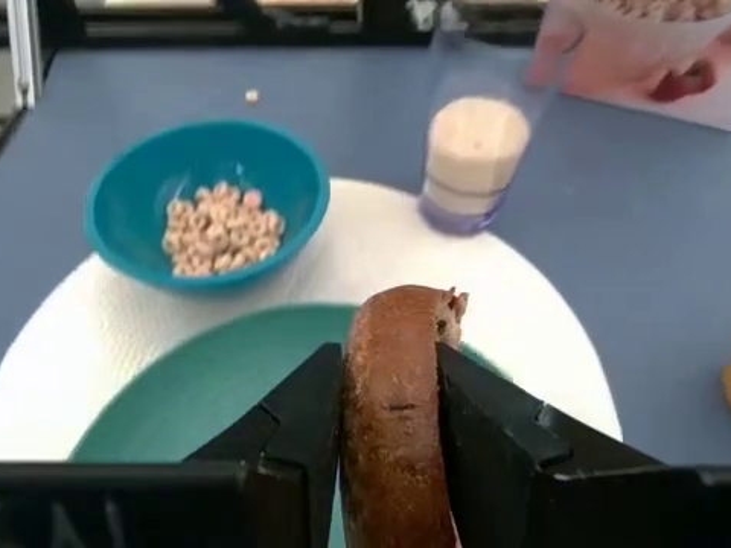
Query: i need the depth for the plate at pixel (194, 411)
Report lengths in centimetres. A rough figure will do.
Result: That's 26cm.
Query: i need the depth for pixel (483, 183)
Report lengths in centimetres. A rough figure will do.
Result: That's 33cm.
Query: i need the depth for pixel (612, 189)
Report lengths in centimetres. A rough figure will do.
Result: That's 42cm.
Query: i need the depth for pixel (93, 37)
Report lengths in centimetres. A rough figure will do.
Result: That's 52cm.
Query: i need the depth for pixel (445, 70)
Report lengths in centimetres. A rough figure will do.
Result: That's 29cm.
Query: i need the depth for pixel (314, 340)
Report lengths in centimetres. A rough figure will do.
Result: That's 29cm.
